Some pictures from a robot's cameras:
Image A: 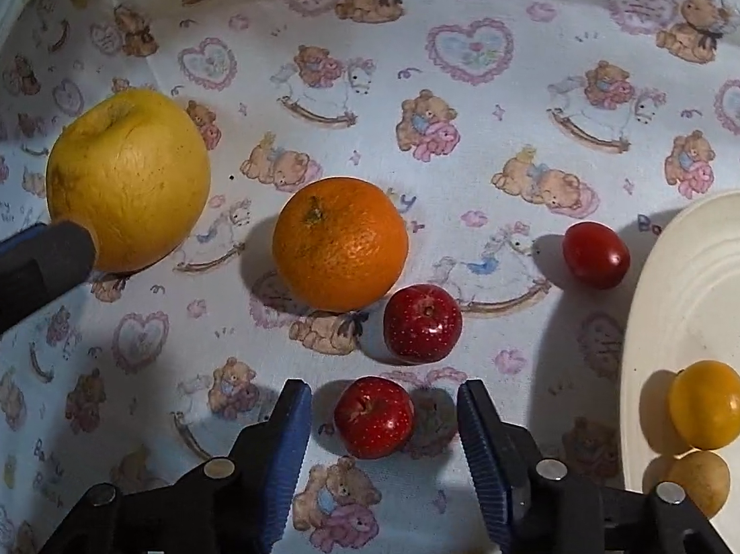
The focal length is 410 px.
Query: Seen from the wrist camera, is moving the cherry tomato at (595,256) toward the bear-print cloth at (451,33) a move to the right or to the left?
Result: left
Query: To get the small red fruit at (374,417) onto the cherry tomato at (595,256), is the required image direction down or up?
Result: up
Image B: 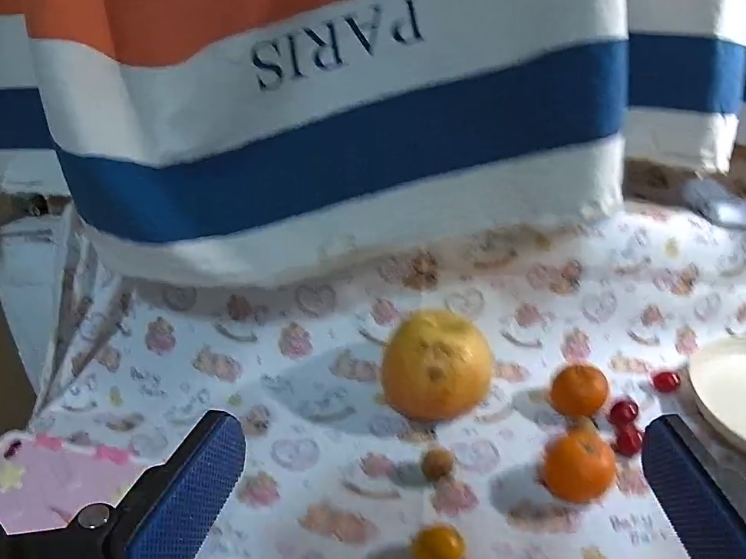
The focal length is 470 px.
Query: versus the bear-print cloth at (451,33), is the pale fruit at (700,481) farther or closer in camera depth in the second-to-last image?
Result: closer
